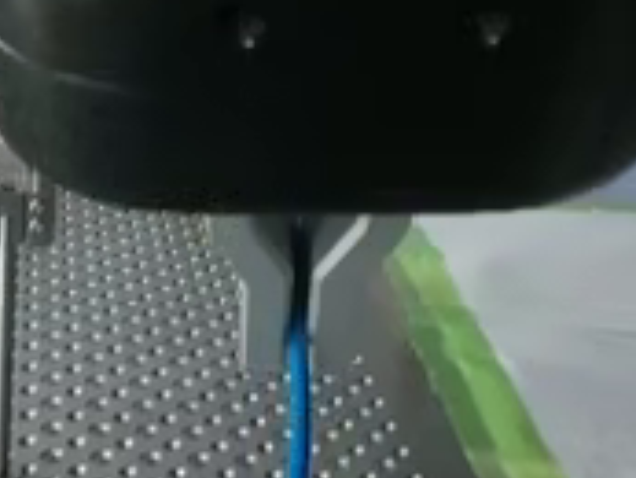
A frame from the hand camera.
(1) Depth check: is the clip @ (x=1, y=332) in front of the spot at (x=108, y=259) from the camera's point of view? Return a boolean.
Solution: True
